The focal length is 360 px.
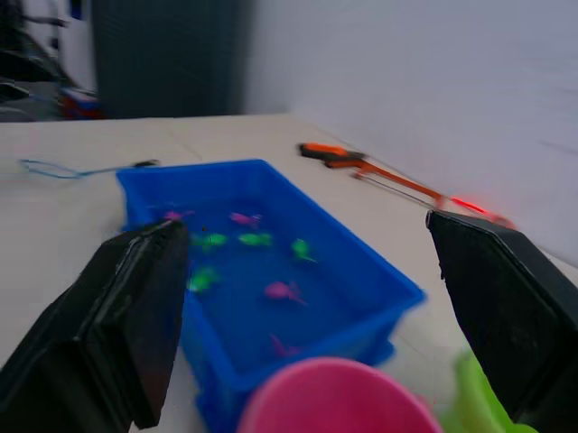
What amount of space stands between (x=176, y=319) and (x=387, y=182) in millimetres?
687

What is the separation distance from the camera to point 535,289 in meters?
0.061

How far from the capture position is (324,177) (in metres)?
0.701

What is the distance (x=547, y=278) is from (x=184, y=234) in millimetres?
80

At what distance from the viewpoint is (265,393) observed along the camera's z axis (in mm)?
193

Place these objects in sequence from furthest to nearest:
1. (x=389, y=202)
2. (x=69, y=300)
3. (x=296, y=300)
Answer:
(x=389, y=202)
(x=296, y=300)
(x=69, y=300)

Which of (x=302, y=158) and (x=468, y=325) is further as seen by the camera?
(x=302, y=158)

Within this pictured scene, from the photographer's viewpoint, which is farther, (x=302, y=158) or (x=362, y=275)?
(x=302, y=158)

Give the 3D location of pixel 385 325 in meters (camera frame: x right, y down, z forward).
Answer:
(0.074, 0.087, 0.277)

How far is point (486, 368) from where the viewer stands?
0.075 metres

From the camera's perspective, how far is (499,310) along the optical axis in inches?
2.73

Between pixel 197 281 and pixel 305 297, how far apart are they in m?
0.110

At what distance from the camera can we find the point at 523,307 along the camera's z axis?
63 mm

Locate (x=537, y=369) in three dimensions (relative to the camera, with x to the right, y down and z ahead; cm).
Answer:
(4.2, 2.7, 6.1)

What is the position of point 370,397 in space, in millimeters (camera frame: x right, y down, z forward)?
(50, 114, 219)

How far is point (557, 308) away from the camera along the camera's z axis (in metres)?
0.057

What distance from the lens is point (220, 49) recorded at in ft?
3.024

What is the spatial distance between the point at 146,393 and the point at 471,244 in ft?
0.239

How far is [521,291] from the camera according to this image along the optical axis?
0.064 meters

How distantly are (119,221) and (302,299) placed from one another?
0.239m

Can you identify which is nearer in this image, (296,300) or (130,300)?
(130,300)

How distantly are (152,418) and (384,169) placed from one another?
783mm

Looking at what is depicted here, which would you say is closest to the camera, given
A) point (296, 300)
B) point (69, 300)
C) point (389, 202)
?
point (69, 300)
